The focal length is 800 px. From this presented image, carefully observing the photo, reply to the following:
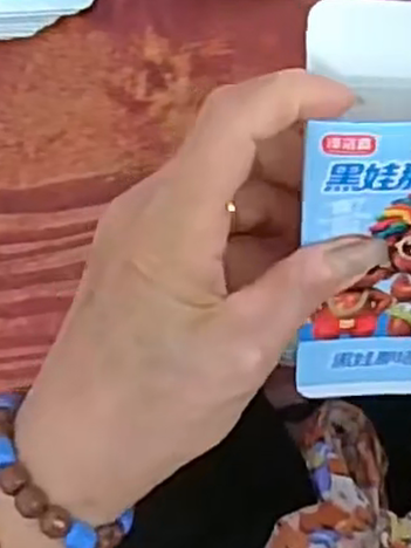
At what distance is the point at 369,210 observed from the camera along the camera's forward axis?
251 mm

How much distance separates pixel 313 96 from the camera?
0.227 m

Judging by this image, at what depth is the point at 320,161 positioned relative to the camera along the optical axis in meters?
0.240

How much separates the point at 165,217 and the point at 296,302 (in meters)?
0.053

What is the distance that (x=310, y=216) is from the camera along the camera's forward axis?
0.254 metres

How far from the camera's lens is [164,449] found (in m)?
0.240

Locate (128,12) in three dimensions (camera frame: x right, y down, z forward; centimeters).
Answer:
(-3.3, -11.1, 33.2)

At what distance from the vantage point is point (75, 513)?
0.787 feet

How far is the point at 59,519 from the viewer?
0.776 feet

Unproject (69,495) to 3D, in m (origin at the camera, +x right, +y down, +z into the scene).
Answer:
(-0.038, 0.062, 0.237)

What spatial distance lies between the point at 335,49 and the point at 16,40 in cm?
15.8

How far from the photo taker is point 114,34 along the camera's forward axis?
334 millimetres

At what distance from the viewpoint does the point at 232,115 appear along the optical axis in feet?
0.707

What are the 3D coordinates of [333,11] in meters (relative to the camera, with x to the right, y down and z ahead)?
(0.038, -0.078, 0.232)

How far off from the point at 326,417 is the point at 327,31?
211 millimetres

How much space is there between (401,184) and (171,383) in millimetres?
91
